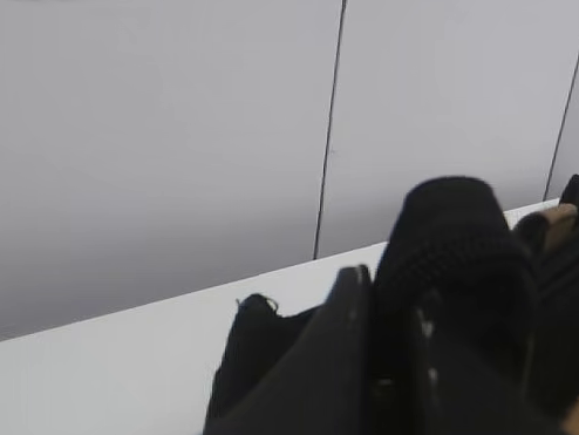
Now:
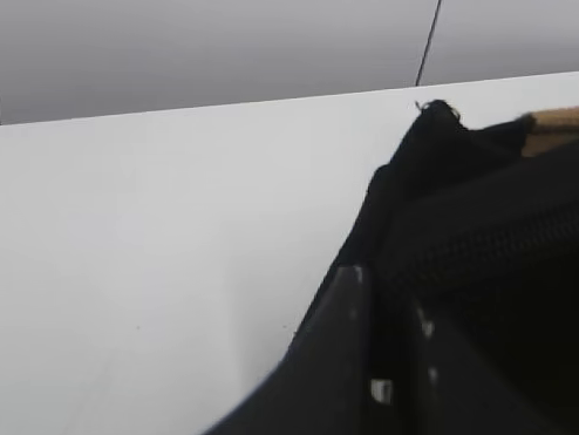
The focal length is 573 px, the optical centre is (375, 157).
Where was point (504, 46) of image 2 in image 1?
[391, 208]
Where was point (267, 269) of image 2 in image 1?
out of view
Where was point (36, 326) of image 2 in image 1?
out of view
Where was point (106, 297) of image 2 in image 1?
out of view
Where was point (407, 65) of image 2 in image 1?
[303, 239]
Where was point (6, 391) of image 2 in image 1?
out of view
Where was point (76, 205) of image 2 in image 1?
out of view
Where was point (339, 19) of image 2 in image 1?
[229, 206]
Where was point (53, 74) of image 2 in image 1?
out of view
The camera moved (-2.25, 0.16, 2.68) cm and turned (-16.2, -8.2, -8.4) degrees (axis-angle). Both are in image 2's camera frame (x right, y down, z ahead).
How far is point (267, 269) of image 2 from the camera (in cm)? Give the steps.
Same point in image 1: out of view, so can't triangulate
Estimated depth ≈ 35.8 cm
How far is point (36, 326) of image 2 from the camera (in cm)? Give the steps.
Same point in image 1: out of view, so can't triangulate
Estimated depth ≈ 30.5 cm
